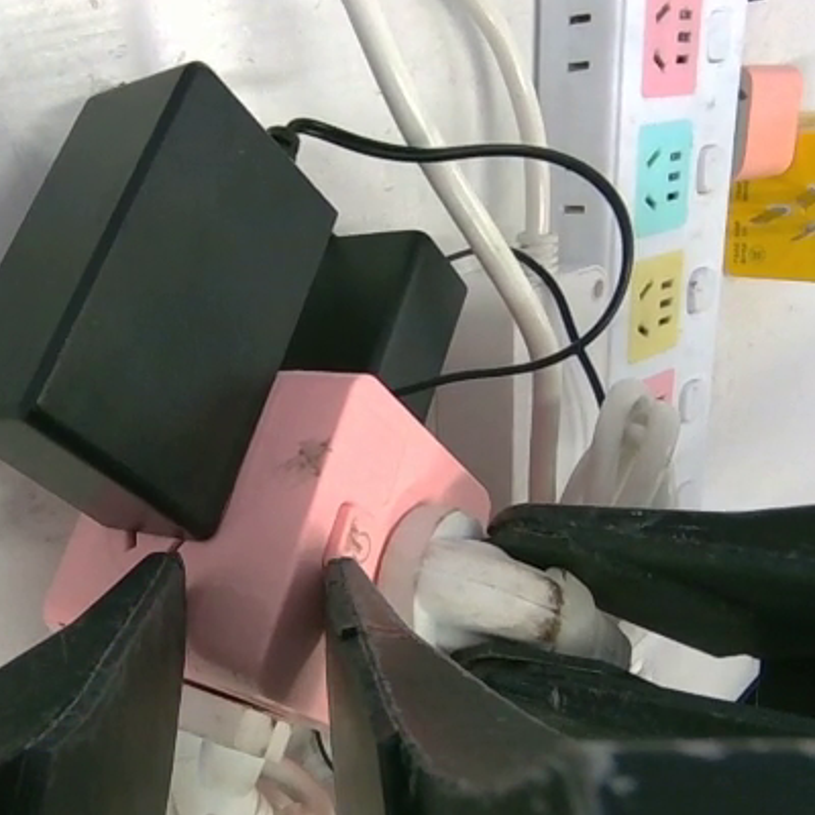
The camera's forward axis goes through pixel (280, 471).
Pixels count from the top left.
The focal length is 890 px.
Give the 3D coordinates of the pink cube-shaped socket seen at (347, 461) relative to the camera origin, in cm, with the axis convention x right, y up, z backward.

(1.1, 0.2, -15.2)

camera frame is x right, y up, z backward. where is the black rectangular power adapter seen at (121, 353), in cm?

(-2.5, 1.8, -13.7)

